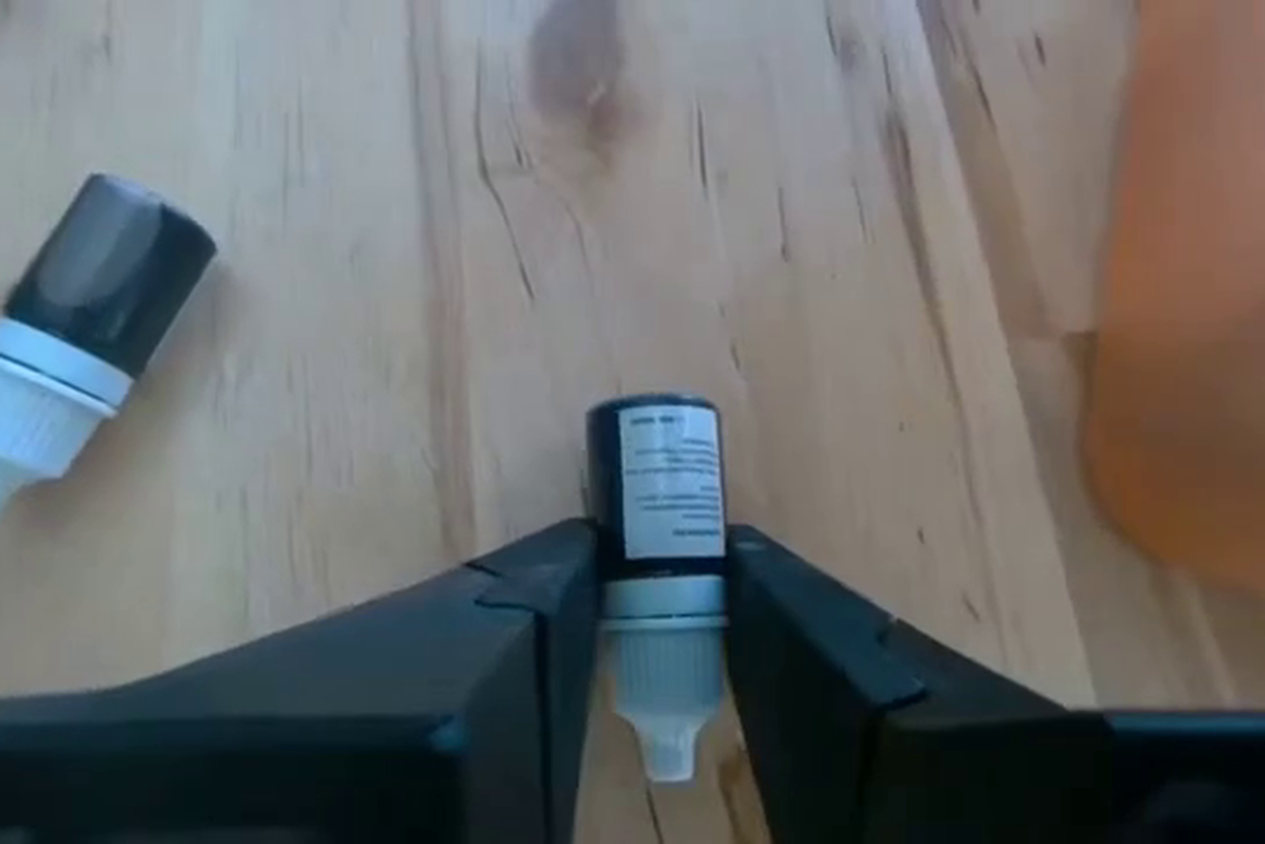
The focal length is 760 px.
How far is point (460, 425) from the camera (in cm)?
11.1
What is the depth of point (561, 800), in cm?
7.4
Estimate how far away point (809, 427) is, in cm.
11.4
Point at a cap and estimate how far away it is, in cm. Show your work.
Location: (664, 610)
Endpoints: (664, 577), (664, 781)
Apparent size = 781 - 577 = 204 px
True size ~ 2.6 cm
Depth = focal length * true size / apparent size = 760 * 2.6 / 204 = 9.7 cm
